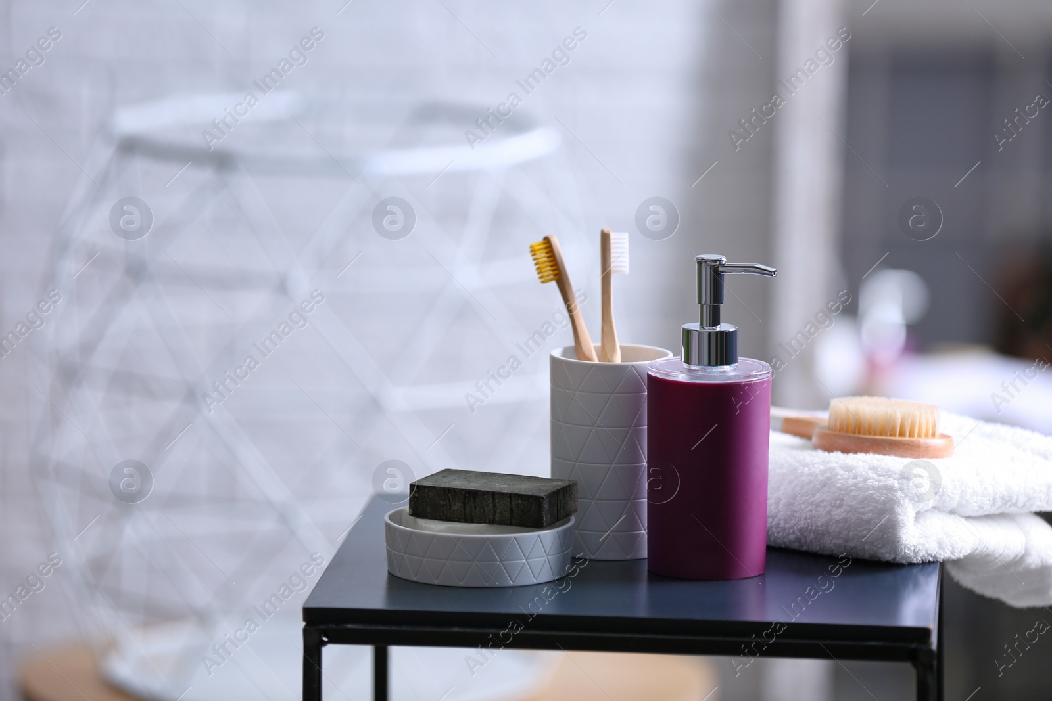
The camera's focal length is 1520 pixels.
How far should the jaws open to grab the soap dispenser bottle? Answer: Approx. 0.066 meters
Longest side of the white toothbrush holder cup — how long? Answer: Approx. 0.123 meters
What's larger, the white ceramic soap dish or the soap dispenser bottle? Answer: The soap dispenser bottle
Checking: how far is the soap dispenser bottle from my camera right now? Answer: Approx. 0.833 meters
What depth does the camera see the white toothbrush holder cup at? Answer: Approx. 0.878 meters
